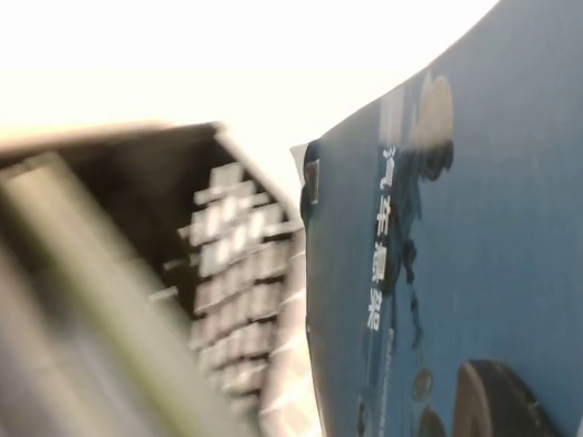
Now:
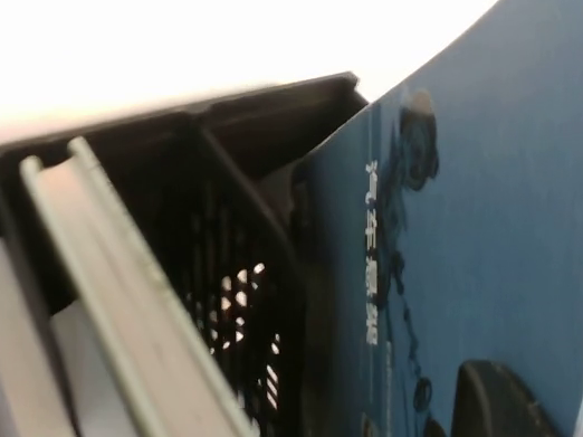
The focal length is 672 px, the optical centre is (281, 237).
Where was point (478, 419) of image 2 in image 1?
on the gripper
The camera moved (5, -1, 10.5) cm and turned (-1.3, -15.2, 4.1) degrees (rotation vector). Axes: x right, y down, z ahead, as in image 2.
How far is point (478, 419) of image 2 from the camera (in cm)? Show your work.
In image 1: it moves with the camera, so can't triangulate
Depth by eye ~ 9.1 cm
